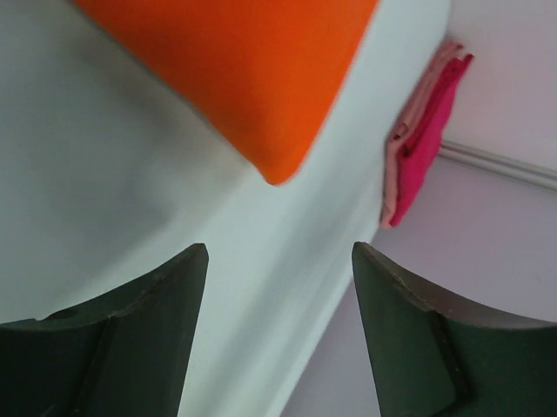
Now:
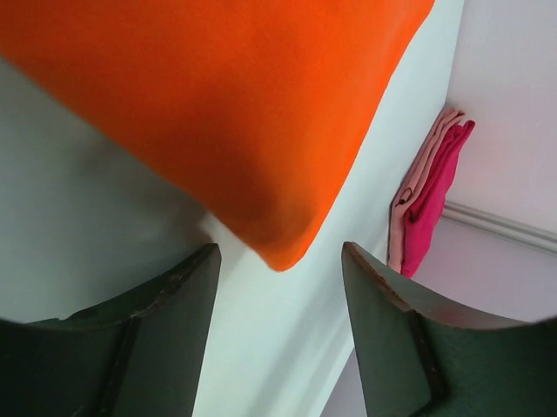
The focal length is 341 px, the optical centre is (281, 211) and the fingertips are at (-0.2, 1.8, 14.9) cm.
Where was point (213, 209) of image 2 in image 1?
[208, 115]
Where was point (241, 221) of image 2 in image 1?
[237, 131]
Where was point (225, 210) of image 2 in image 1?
[220, 118]
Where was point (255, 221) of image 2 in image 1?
[250, 133]
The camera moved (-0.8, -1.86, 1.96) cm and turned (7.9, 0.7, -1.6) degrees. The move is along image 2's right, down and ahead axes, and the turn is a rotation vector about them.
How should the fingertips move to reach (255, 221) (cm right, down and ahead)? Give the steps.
Match in image 1: (250, 133)
Lens distortion: small
Corrected for the turn = (250, 133) rotated by (-7.9, -0.7, 1.6) degrees = (248, 180)
Shift in y = 180 - 221 = -41 px
Pixels from centre = 180 - 211 = -31 px
Depth = (focal length · move down - pixels from centre · move ahead) / shift = (341 · (-1.86) - (-31) · 1.96) / (-41) = (-634.26 - (-60.76)) / (-41) = -573.5 / (-41) = 14.0 cm
Right of the camera = (x - centre x) · depth / focal length = (255 - 281) · 14.0 / 341 = -1.1 cm
Down from the camera = (y - centre y) · depth / focal length = (221 - 211) · 14.0 / 341 = 0.4 cm
Offset = (right, down, depth) - fingertips = (-1.1, 0.4, 14.0) - (-0.2, 1.8, 14.9) = (-0.9, -1.4, -0.9) cm
Would the fingertips close on that exact spot? maybe
